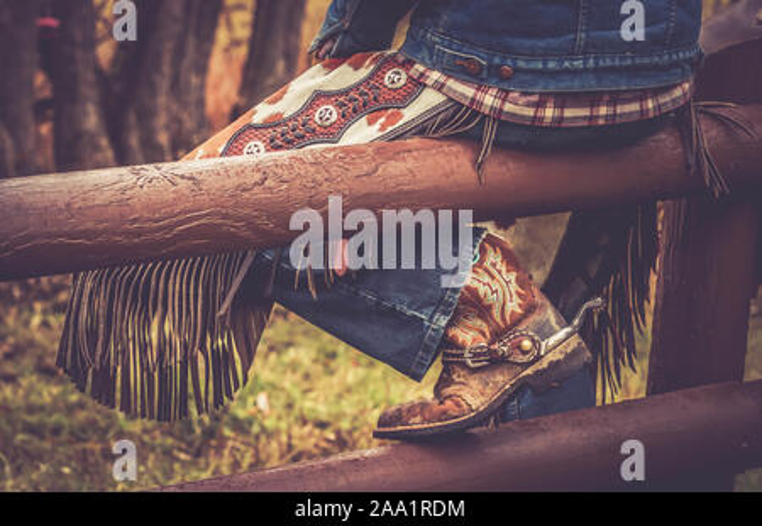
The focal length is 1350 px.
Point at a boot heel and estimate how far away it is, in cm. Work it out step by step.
Location: (559, 366)
Endpoints: (527, 384), (586, 347)
Size in pixels = sqrt((586 - 527)^2 + (384 - 347)^2) = 70 px
True size: about 9.4 cm
Depth = focal length * true size / size in pixels = 1350 * 9.4 / 70 = 181.3 cm
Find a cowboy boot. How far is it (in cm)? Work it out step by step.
Location: (493, 349)
Endpoints: (405, 438), (541, 293)
Size in pixels = sqrt((541 - 405)^2 + (438 - 293)^2) = 199 px
True size: about 26.4 cm
Depth = focal length * true size / size in pixels = 1350 * 26.4 / 199 = 179.1 cm
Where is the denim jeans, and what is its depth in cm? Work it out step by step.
Location: (420, 293)
Endpoints: (342, 340), (668, 117)
Size in pixels = sqrt((668 - 342)^2 + (340 - 117)^2) = 395 px
True size: about 51.4 cm
Depth = focal length * true size / size in pixels = 1350 * 51.4 / 395 = 175.7 cm
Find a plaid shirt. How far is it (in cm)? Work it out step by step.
Location: (559, 102)
Endpoints: (410, 71), (681, 105)
Size in pixels = sqrt((681 - 410)^2 + (105 - 71)^2) = 273 px
True size: about 34.5 cm
Depth = focal length * true size / size in pixels = 1350 * 34.5 / 273 = 170.6 cm
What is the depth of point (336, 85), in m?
1.749
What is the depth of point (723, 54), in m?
2.020
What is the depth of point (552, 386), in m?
1.846
